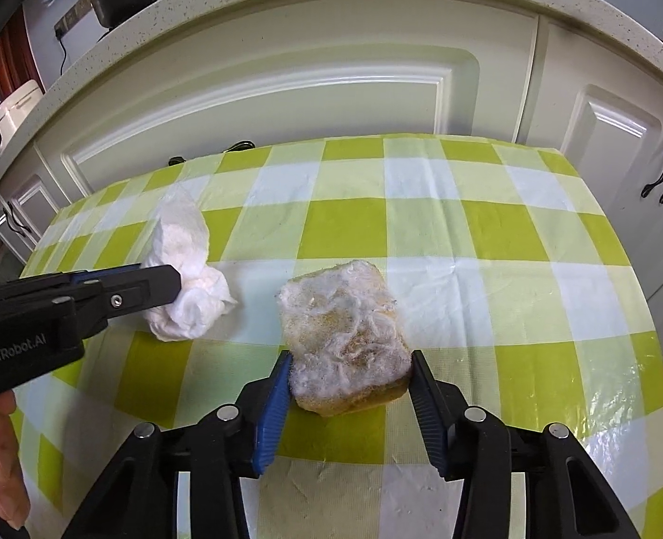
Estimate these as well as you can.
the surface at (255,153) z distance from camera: 11 in
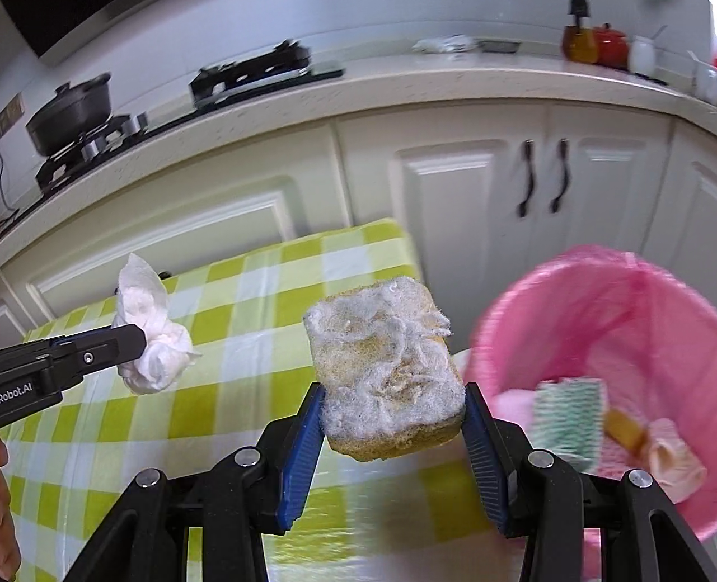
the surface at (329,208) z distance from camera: 18 in
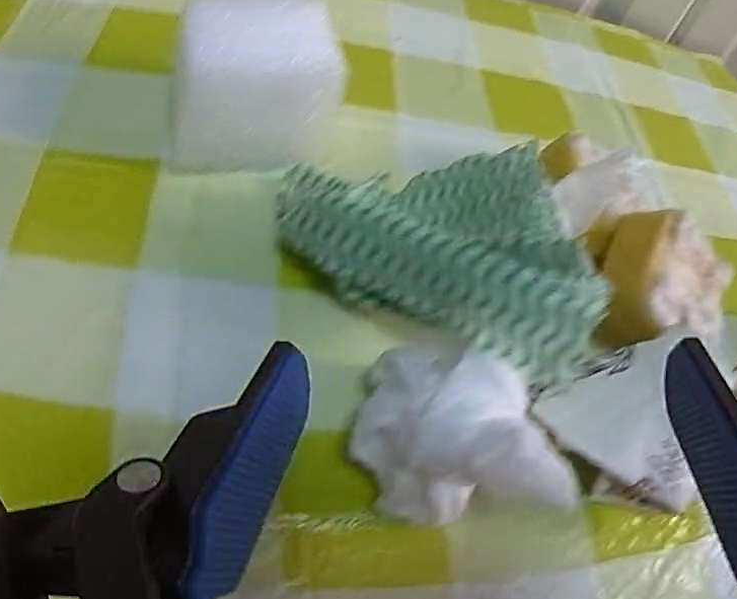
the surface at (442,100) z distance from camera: 13 in
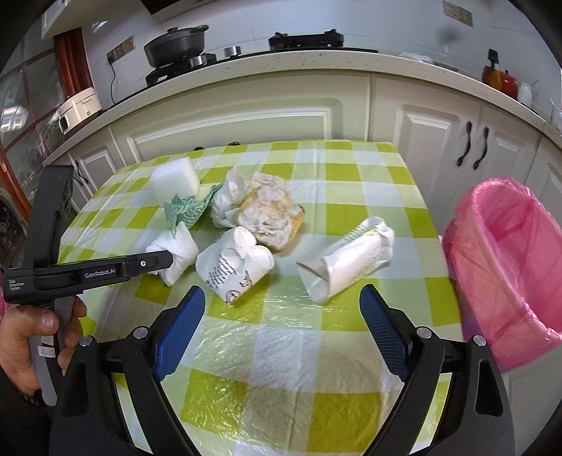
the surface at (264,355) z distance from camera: 7 in
